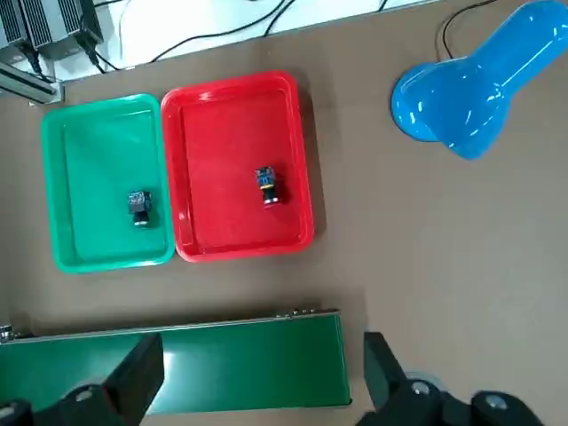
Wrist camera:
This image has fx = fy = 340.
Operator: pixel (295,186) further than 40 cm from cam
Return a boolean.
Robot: True
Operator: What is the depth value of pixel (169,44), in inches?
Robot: 27.1 in.
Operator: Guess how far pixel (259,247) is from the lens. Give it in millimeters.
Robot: Depth: 637 mm.
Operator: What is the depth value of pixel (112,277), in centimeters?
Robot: I'd estimate 70.3 cm.
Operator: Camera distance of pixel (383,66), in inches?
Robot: It's 24.8 in away.
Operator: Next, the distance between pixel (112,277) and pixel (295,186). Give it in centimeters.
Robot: It's about 42.1 cm.
